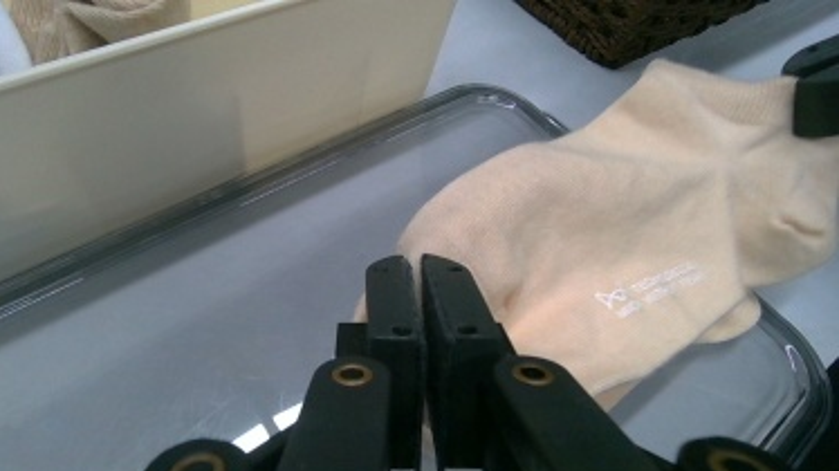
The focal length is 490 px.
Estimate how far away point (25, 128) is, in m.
0.13
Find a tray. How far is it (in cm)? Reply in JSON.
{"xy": [146, 346], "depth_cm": 16.5}
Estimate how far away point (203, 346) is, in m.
0.17
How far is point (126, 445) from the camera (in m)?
0.15
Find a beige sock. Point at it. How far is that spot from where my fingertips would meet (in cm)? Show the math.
Where the fingertips would meet: at (405, 301), depth ≈ 11.4 cm
Beige sock: at (620, 227), depth ≈ 13.8 cm
Forward = object depth - fingertip depth = 13.8 - 11.4 = 2.4 cm
Right of the fingertips ≈ 6.3 cm
Down from the fingertips ≈ -1.9 cm
Total distance = sqrt(forward^2 + right^2 + down^2) = sqrt(2.4^2 + 6.3^2 + (-1.9)^2) = 7.0 cm
